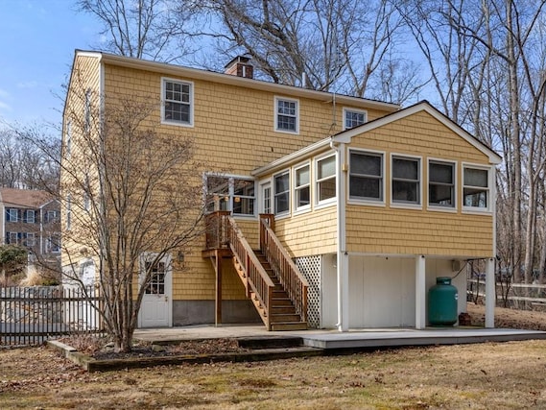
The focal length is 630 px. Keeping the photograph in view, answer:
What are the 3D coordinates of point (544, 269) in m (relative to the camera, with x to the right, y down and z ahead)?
(11.49, 2.72, 26.43)

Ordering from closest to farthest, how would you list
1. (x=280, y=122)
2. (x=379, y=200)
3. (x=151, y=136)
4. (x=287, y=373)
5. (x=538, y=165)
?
(x=287, y=373) < (x=151, y=136) < (x=379, y=200) < (x=280, y=122) < (x=538, y=165)

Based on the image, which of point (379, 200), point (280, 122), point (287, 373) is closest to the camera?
point (287, 373)

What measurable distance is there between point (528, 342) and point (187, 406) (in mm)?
8733

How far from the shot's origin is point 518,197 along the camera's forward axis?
27.6 m

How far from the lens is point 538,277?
26.4 metres

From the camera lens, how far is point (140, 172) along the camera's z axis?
38.4 ft

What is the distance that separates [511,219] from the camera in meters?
34.3

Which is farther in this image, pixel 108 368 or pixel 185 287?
pixel 185 287

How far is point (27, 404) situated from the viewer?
24.5 feet

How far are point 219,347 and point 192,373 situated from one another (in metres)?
2.25

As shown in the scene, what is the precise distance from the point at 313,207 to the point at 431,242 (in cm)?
307

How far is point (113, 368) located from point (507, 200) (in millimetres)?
30772

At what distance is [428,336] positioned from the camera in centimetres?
1319

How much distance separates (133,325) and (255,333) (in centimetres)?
323

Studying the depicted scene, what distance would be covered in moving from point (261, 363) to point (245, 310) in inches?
286

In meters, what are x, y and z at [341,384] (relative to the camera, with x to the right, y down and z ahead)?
(0.94, 2.46, 8.62)

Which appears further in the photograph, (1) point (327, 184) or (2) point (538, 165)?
(2) point (538, 165)

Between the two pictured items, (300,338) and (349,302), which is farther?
(349,302)

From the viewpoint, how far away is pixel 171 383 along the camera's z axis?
8.69m

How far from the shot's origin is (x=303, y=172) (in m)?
16.2

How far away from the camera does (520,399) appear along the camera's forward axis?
7527mm

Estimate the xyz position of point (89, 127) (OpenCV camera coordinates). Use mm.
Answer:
(-3505, -1487, 12089)
